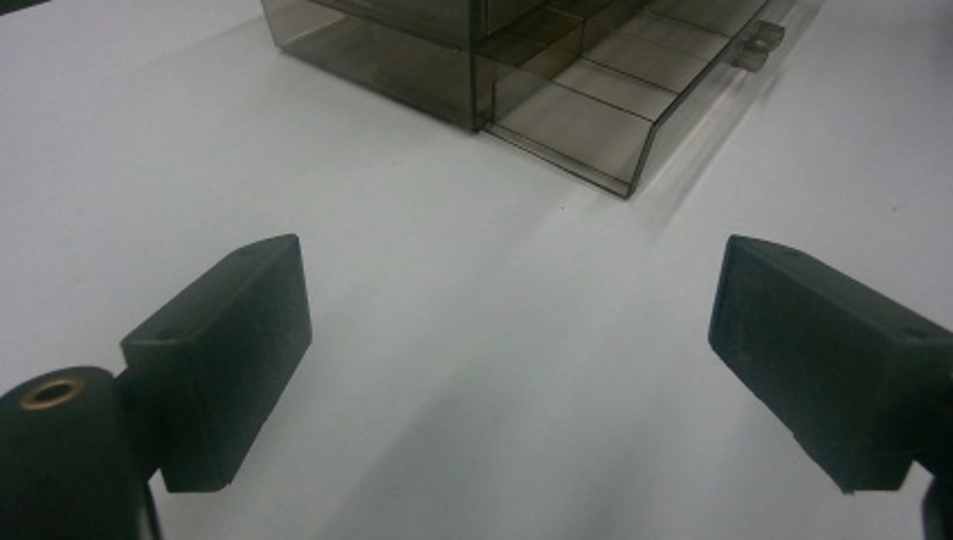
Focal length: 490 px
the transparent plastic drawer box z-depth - 227 millimetres
